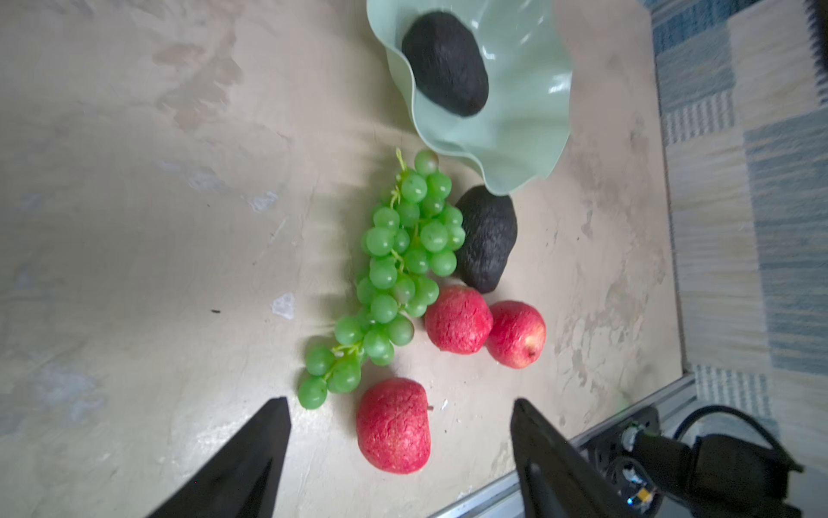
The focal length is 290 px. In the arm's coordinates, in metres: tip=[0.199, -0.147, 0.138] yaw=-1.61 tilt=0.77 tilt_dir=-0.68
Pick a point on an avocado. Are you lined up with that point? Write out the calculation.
Avocado: pixel (441, 51)
Spot straight below the gripper: (303, 349)
Gap right in the picture ~ 0.091 m
Gap up in the picture ~ 0.218 m
Picture right, in the arm's axes = (cos(yaw), sin(yaw)) = (cos(-1.61), sin(-1.61)) = (-0.039, -0.999)
Picture up, in the arm's axes = (-sin(yaw), cos(yaw)) = (0.999, -0.039)
Move = gap right * picture right + gap up * picture up = 0.091 * (-0.039, -0.999) + 0.218 * (0.999, -0.039) = (0.214, -0.099) m
Target = tip + move = (0.199, -0.147) + (0.214, -0.099) = (0.413, -0.246) m
Length of the move = sqrt(0.214**2 + (-0.099)**2) = 0.236 m
Lined up (within 0.02 m)? 0.236 >= 0.02, so no
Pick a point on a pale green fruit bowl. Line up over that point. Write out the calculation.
Pale green fruit bowl: pixel (510, 141)
Spot straight below the gripper: (303, 349)
Gap right in the picture ~ 0.199 m
Gap up in the picture ~ 0.182 m
Picture right, in the arm's axes = (cos(yaw), sin(yaw)) = (cos(-1.61), sin(-1.61)) = (-0.039, -0.999)
Picture up, in the arm's axes = (-sin(yaw), cos(yaw)) = (0.999, -0.039)
Move = gap right * picture right + gap up * picture up = 0.199 * (-0.039, -0.999) + 0.182 * (0.999, -0.039) = (0.174, -0.206) m
Target = tip + move = (0.199, -0.147) + (0.174, -0.206) = (0.373, -0.353) m
Length of the move = sqrt(0.174**2 + (-0.206)**2) = 0.270 m
Lined up to begin with (within 0.02 m)? 0.270 >= 0.02, so no
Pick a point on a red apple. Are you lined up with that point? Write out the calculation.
Red apple: pixel (515, 340)
Spot straight below the gripper: (303, 349)
Gap right in the picture ~ 0.168 m
Gap up in the picture ~ -0.002 m
Picture right, in the arm's axes = (cos(yaw), sin(yaw)) = (cos(-1.61), sin(-1.61)) = (-0.039, -0.999)
Picture up, in the arm's axes = (-sin(yaw), cos(yaw)) = (0.999, -0.039)
Move = gap right * picture right + gap up * picture up = 0.168 * (-0.039, -0.999) + (-0.002) * (0.999, -0.039) = (-0.009, -0.168) m
Target = tip + move = (0.199, -0.147) + (-0.009, -0.168) = (0.190, -0.315) m
Length of the move = sqrt((-0.009)**2 + (-0.168)**2) = 0.168 m
Lined up (within 0.02 m)? 0.168 >= 0.02, so no
